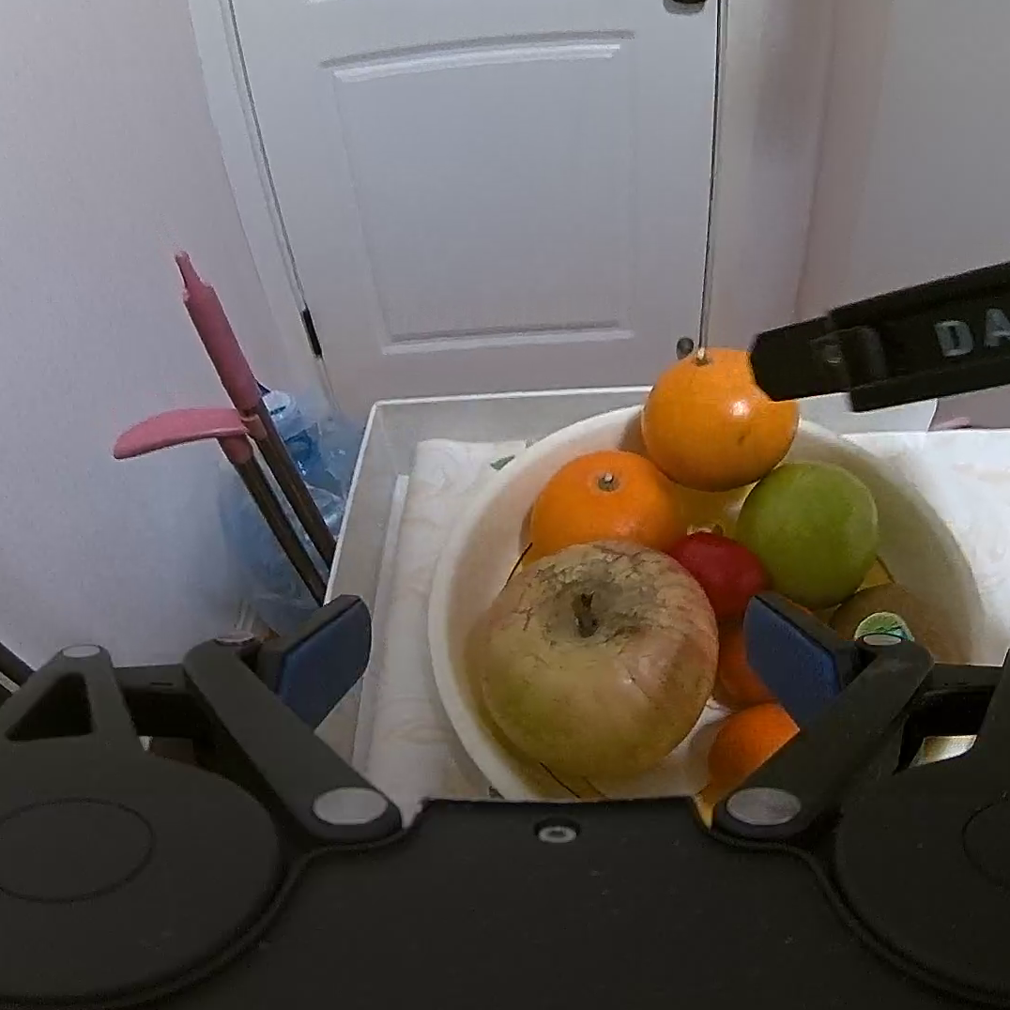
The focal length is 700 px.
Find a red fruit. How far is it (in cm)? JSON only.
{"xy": [731, 573], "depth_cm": 22.3}
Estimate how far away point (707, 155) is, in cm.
107.5
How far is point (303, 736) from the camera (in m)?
0.073
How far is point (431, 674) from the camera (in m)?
0.242
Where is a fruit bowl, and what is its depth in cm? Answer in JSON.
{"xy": [919, 548], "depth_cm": 25.1}
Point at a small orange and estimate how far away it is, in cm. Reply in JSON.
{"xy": [611, 493], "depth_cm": 24.7}
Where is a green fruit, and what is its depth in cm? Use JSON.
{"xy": [809, 518], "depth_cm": 23.1}
